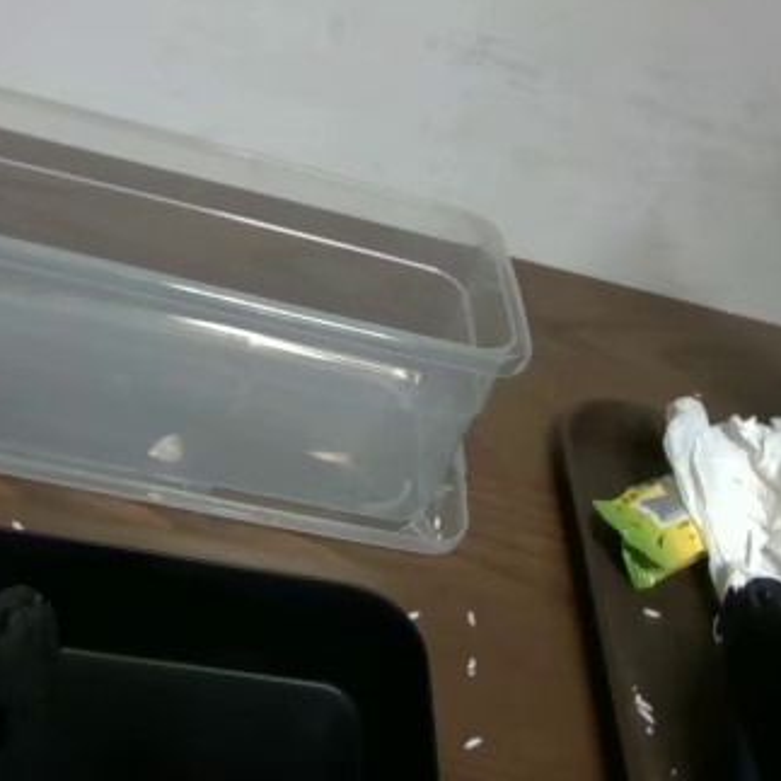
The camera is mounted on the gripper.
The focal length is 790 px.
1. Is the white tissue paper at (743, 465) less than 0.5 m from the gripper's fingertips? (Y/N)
Y
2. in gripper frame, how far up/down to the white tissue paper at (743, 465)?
0.139 m down
